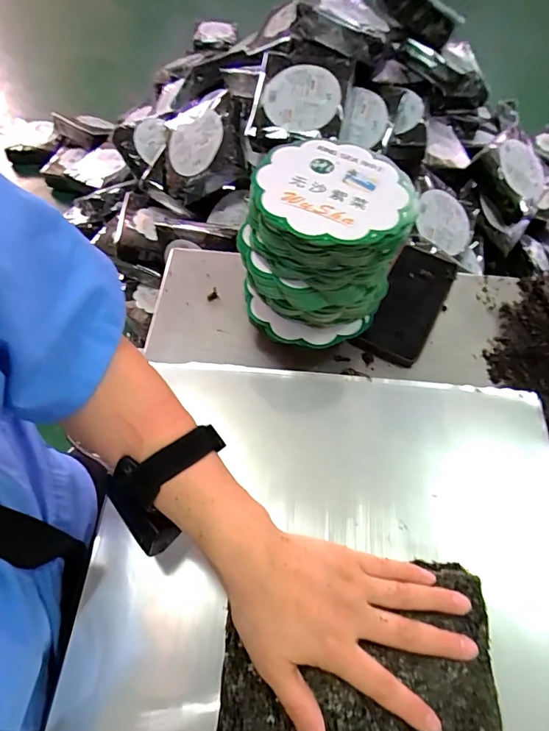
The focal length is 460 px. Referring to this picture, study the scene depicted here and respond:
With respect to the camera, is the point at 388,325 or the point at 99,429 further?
the point at 388,325

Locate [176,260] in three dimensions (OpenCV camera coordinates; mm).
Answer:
(-120, -130, 564)

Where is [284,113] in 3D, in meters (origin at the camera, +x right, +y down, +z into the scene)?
(0.020, -0.505, 0.914)

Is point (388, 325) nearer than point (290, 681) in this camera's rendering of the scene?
No

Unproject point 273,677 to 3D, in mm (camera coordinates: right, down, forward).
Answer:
(-1, 197, 288)

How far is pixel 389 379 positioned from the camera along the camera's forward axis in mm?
489

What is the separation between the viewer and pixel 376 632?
0.30 metres

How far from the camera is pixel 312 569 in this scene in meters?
0.31

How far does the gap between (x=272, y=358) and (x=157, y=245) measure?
69.5 cm

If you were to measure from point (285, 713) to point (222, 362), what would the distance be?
12.09 inches

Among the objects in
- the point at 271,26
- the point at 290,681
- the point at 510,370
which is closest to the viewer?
the point at 290,681

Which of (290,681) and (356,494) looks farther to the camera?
(356,494)

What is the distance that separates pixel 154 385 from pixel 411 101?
897 millimetres

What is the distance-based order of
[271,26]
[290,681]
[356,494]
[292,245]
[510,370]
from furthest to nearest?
[271,26]
[356,494]
[510,370]
[292,245]
[290,681]

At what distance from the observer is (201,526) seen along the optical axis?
30.1 cm

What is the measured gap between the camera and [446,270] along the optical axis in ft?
1.80

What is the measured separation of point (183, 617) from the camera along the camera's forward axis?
623 millimetres

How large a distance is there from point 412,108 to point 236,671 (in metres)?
1.03

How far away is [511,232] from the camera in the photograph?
109.9 cm

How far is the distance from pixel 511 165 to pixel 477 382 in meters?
0.77

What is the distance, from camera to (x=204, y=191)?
104.2 centimetres

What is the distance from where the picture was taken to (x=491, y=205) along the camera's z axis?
1.07 metres

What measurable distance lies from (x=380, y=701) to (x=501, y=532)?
0.960ft
